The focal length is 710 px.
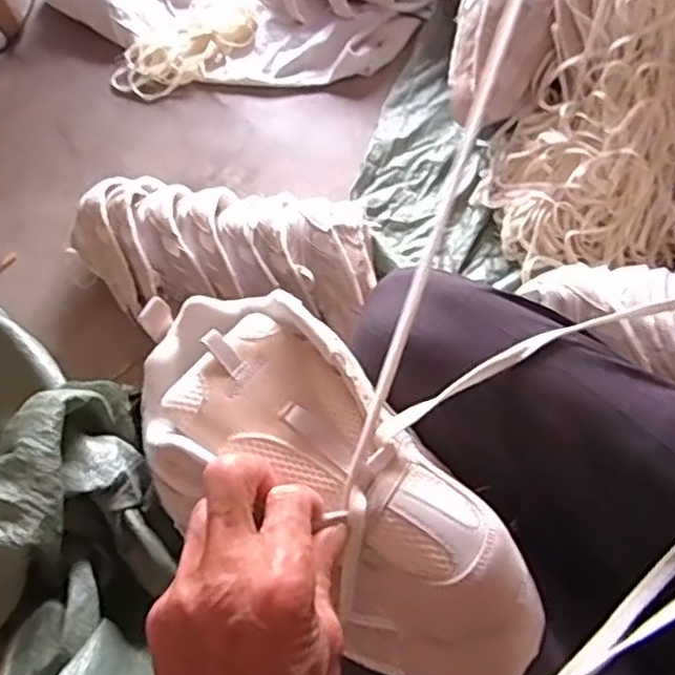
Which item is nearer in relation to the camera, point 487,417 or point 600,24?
point 487,417

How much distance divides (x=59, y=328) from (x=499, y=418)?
736 mm

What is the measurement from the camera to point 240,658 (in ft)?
0.938

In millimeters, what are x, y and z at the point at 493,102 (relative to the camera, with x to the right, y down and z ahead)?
(232, -353, 1025)

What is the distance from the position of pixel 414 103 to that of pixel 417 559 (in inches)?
36.87

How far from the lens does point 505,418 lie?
1.352ft

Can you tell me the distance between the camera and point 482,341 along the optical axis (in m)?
0.427

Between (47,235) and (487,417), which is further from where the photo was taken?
(47,235)

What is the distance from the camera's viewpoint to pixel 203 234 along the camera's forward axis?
90.0cm

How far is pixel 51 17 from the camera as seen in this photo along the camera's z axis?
131.5cm

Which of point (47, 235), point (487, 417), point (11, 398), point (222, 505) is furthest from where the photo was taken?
point (47, 235)

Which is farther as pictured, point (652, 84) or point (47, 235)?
point (47, 235)

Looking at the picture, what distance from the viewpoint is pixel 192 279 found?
91.6cm

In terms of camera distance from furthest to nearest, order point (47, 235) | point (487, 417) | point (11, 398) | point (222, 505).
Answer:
point (47, 235) > point (11, 398) > point (487, 417) > point (222, 505)

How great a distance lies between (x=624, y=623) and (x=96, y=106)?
1.117m

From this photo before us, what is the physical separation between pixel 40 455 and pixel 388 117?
0.752 meters

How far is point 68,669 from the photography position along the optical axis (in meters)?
0.661

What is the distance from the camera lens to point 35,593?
29.75 inches

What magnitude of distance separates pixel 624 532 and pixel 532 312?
13.4 centimetres

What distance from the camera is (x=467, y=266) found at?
1.001m

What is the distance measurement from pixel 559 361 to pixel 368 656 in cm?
19.1

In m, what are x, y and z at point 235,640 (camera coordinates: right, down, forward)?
(-0.039, 0.115, 0.286)

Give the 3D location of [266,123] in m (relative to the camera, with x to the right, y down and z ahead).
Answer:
(-0.121, -0.367, 1.175)
